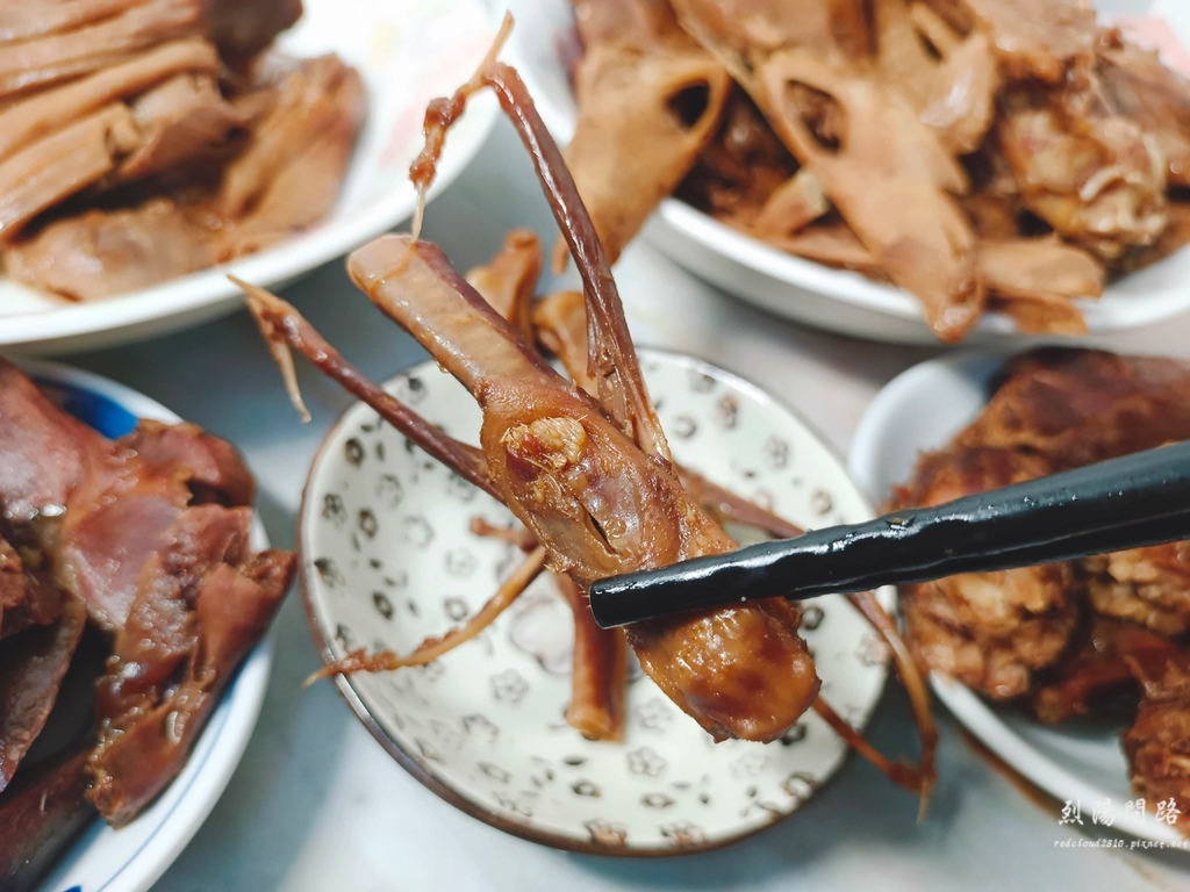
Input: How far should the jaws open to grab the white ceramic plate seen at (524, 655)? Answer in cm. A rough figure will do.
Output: 10
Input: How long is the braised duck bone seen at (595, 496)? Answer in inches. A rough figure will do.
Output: 3
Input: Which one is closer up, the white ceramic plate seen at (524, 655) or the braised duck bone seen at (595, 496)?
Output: braised duck bone
